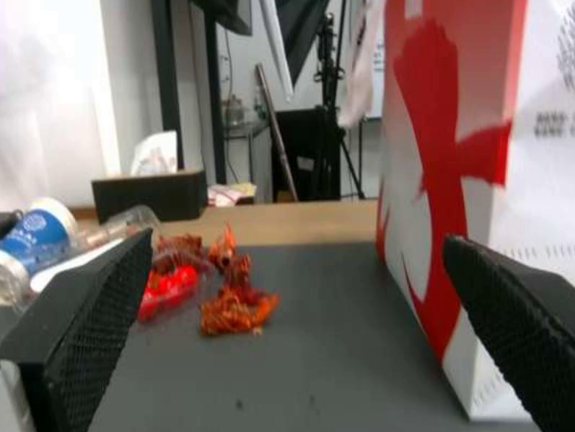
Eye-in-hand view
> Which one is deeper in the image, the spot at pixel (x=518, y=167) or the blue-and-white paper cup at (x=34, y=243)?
blue-and-white paper cup at (x=34, y=243)
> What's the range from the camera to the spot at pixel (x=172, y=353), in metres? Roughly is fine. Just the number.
0.35
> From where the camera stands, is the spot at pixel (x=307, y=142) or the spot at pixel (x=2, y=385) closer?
spot at pixel (x=2, y=385)
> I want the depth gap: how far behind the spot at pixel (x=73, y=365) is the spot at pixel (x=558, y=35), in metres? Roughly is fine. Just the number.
0.13
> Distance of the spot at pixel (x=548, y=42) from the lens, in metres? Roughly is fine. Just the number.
0.20
